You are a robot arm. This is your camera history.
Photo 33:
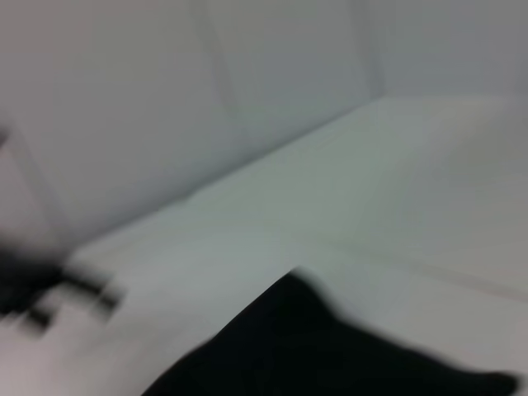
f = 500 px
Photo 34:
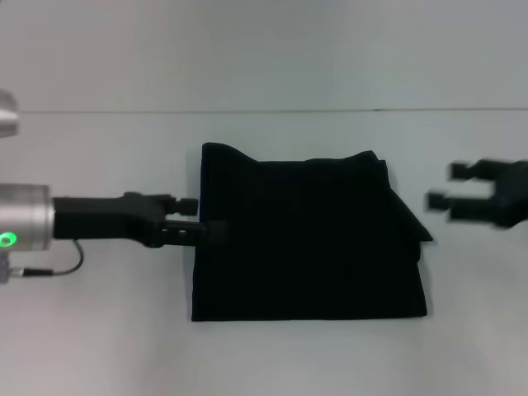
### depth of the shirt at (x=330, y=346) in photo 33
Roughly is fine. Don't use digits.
Seventeen inches.

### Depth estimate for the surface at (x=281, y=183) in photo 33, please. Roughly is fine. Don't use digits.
Thirty-two inches.

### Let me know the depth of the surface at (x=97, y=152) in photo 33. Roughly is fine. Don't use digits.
Thirty-three inches.

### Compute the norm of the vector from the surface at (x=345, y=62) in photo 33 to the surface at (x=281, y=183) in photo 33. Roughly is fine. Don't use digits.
Seventeen inches.

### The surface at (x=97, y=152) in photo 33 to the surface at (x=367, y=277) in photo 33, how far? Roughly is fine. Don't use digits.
Twenty-one inches.

